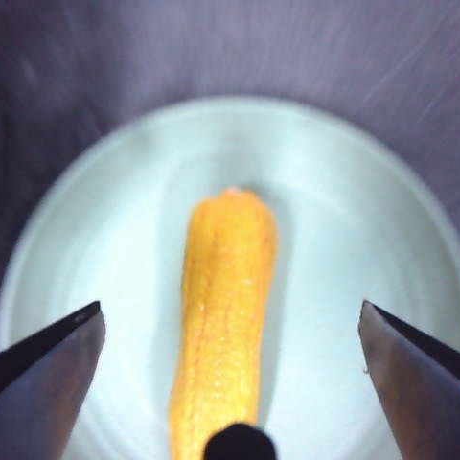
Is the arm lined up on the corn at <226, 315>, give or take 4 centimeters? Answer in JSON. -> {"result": true}
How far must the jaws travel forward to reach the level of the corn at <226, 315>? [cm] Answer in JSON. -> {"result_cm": 3.1}
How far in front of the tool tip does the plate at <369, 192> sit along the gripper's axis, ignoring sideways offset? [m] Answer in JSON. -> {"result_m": 0.077}
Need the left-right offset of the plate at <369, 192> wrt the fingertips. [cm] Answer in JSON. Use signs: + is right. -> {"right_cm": 6.4}
